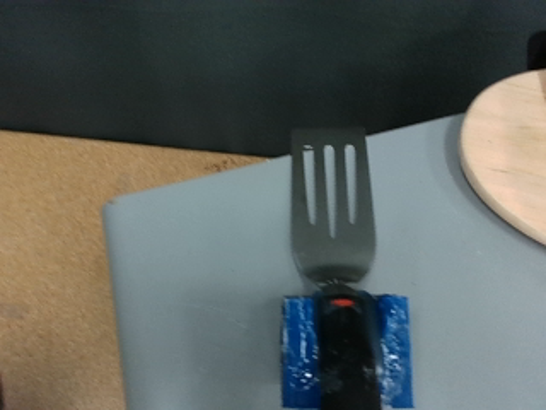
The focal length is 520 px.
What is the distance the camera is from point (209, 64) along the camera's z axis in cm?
47.4

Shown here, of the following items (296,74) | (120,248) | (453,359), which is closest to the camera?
(453,359)

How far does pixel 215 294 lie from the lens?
10.04 inches

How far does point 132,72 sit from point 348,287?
1.157 ft

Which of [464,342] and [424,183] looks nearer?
[464,342]

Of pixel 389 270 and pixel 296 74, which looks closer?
pixel 389 270

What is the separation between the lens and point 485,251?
26.2cm

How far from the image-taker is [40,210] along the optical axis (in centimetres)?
54.9

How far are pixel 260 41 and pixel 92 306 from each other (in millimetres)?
293

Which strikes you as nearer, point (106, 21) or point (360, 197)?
point (360, 197)

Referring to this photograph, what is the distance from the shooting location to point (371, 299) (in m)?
0.22

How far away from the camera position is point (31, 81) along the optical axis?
1.699 feet

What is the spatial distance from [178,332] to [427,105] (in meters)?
0.34

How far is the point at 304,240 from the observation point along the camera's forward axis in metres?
0.26

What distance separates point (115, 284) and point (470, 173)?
188mm

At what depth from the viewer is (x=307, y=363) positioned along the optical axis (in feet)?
0.64

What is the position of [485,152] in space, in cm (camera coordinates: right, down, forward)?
(10.5, -2.6, 27.0)

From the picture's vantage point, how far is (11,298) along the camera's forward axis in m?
0.51

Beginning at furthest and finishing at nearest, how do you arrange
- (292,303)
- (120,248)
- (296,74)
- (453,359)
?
(296,74) → (120,248) → (453,359) → (292,303)

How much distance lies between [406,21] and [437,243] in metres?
0.22

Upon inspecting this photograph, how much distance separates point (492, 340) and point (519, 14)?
0.872ft

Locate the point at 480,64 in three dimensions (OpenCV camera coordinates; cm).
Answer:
(16.6, -11.7, 43.9)

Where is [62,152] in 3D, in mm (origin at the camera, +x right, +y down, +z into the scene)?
(-243, -56, 581)
